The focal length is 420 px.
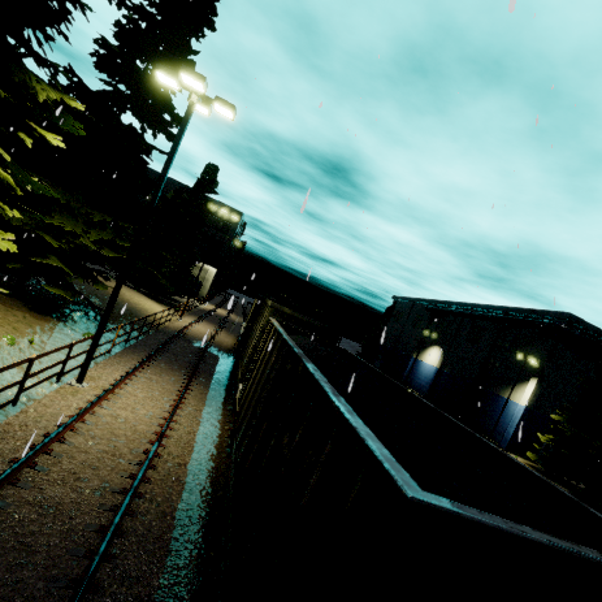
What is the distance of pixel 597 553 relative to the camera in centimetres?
252

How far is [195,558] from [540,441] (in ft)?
151

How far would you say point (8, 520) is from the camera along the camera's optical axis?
268 inches

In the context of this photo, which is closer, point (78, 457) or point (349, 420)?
point (349, 420)

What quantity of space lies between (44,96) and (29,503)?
31.4 ft

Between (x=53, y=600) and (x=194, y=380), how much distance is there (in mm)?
13816

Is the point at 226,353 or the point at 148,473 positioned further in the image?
the point at 226,353

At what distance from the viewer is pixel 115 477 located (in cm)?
913

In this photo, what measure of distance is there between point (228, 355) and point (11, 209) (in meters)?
17.9

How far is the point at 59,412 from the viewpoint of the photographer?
1119 cm

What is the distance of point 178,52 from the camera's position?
20.4 metres

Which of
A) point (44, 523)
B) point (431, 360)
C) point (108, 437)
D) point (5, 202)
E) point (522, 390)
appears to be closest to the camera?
point (44, 523)

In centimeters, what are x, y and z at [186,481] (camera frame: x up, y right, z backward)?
(-462, -283, -1027)

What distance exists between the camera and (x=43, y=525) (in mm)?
6960

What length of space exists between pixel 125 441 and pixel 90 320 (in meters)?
11.3

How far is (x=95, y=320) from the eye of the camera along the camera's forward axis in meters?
21.1

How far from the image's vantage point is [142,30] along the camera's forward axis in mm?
19019

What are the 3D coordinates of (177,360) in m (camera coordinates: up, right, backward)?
(-3.29, -6.24, -21.82)

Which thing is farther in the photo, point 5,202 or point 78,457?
point 5,202

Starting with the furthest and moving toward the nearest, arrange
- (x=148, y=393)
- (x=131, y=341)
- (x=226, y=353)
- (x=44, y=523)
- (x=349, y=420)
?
(x=226, y=353) → (x=131, y=341) → (x=148, y=393) → (x=44, y=523) → (x=349, y=420)

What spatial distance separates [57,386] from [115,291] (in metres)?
3.36

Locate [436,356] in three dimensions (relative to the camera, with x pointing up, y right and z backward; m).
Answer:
(-9.37, 21.81, -64.13)

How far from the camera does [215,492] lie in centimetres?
1009
